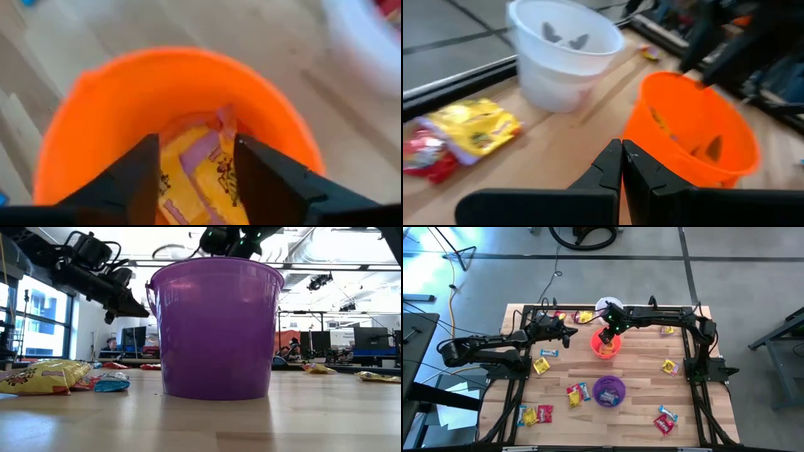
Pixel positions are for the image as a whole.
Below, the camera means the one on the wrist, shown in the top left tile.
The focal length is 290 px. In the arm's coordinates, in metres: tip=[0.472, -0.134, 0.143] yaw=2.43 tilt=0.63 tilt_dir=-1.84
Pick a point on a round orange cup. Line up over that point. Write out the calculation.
Round orange cup: pixel (123, 100)
Spot straight below the gripper: (238, 151)
Gap right in the image ≈ -0.062 m
Gap up in the image ≈ 0.031 m
Image right, in the arm's axes = (cos(yaw), sin(yaw)) = (cos(2.43), sin(2.43)) = (-0.757, 0.653)
Image up, in the arm's axes = (-sin(yaw), cos(yaw)) = (-0.653, -0.757)
Move = gap right × image right + gap up × image up = -0.062 × (-0.757, 0.653) + 0.031 × (-0.653, -0.757) = (0.027, -0.064) m
New position = tip + move = (0.472, -0.134) + (0.027, -0.064) = (0.499, -0.198) m
Length of the move = √(0.027² + (-0.064)²) = 0.069 m
Lined up to begin with (within 0.02 m)? 0.069 ≥ 0.02, so no
